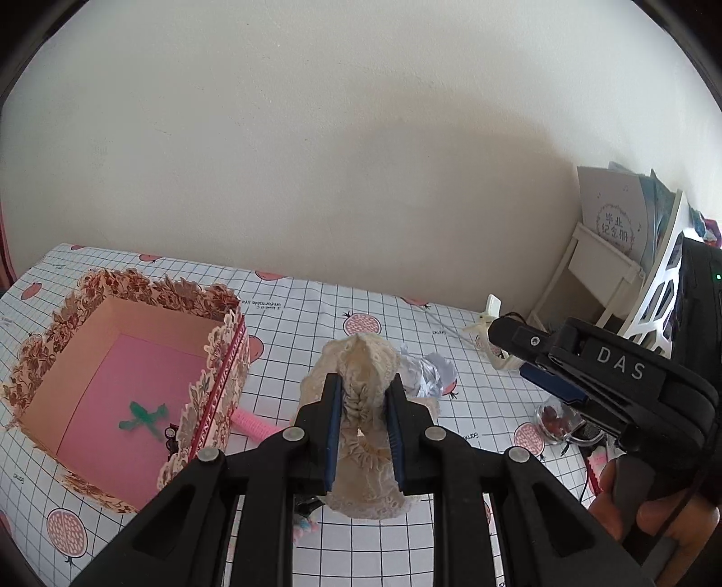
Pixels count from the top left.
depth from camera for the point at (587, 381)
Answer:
about 7.7 cm
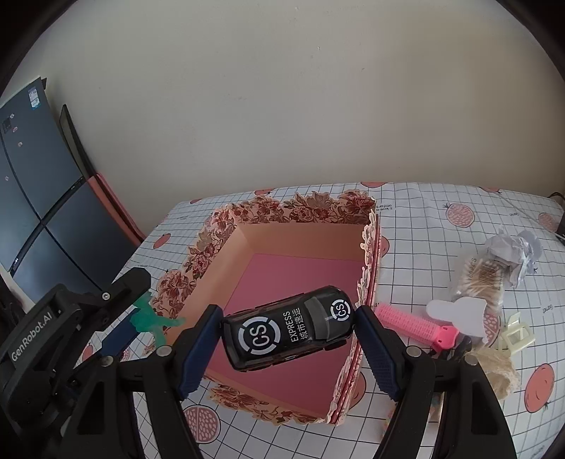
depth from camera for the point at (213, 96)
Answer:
about 47.0 cm
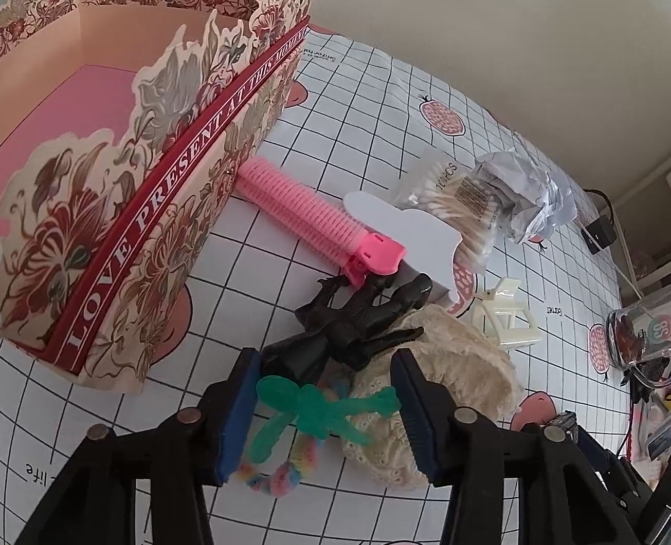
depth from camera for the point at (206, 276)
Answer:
about 16.0 cm
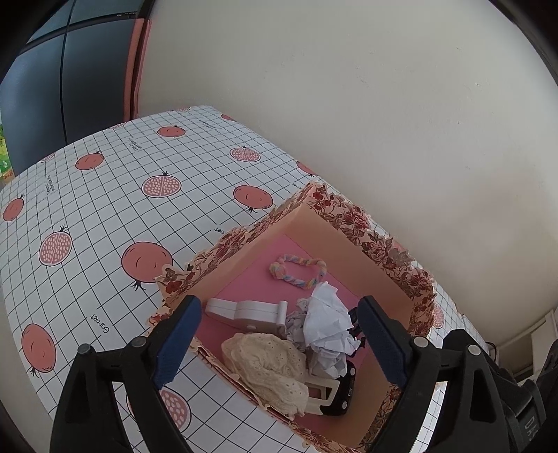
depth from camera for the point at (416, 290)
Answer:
about 24.8 cm
